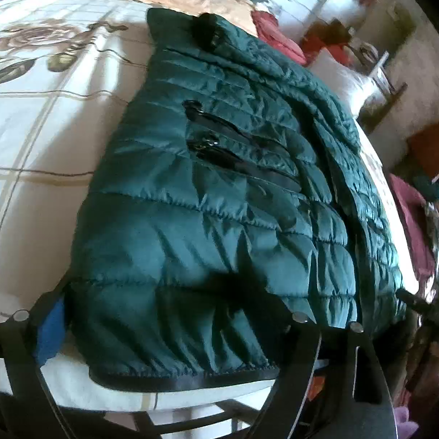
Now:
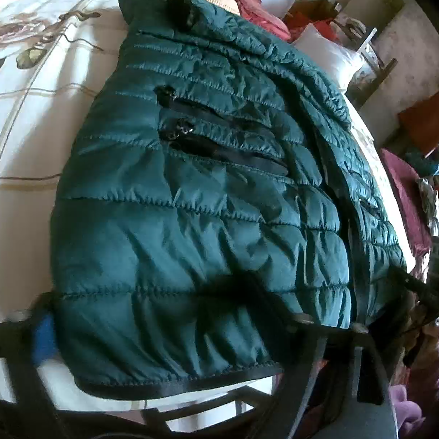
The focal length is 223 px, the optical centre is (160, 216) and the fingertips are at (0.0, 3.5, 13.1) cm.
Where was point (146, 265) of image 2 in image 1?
[171, 262]
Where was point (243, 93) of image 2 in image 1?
[261, 113]
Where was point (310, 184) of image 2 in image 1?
[321, 201]
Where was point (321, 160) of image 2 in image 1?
[332, 180]
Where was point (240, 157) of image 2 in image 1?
[258, 171]
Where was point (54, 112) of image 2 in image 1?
[85, 115]
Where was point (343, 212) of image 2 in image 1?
[351, 228]
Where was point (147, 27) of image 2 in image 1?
[174, 44]
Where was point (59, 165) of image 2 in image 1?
[90, 164]
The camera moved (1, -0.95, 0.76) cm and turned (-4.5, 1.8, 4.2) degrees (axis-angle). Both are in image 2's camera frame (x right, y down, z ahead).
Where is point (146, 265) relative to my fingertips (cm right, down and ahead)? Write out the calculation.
Same point in image 1: (171, 262)
Lens distortion: small
With the camera's turn undone = (171, 262) rotated by (4.5, -1.8, -4.2) degrees = (167, 243)
Parallax in y = 243 − 265 = -22 px
Pixels from centre = 243 − 216 = 27 px
Depth = (focal length × move down − pixels from centre × move ahead) ÷ parallax = (223 × (-0.95) − 27 × 0.76) ÷ (-22) = (-211.85 − 20.52) ÷ (-22) = -232.37 ÷ (-22) = 10.6 cm
Right of the camera = (x − centre x) × depth ÷ focal length = (146 − 160) × 10.6 ÷ 223 = -0.7 cm
Down from the camera = (y − centre y) × depth ÷ focal length = (265 − 216) × 10.6 ÷ 223 = 2.3 cm
From the fingertips = (right, down, depth) − fingertips = (-0.7, 2.3, 10.6) − (0.0, 3.5, 13.1) = (-0.7, -1.2, -2.5) cm
Would closing now pinch that exact spot? maybe
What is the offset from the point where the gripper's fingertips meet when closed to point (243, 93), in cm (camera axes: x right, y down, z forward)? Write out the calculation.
Same point in image 1: (261, 113)
Lens distortion: too large to triangulate
Depth by eye ≈ 19.0 cm
Right of the camera ≈ 8.4 cm
Down from the camera ≈ -12.5 cm
From the fingertips = (right, down, depth) − fingertips = (8.4, -12.5, 19.0) − (0.0, 3.5, 13.1) = (8.4, -16.0, 5.9) cm
Would closing now pinch that exact spot? no
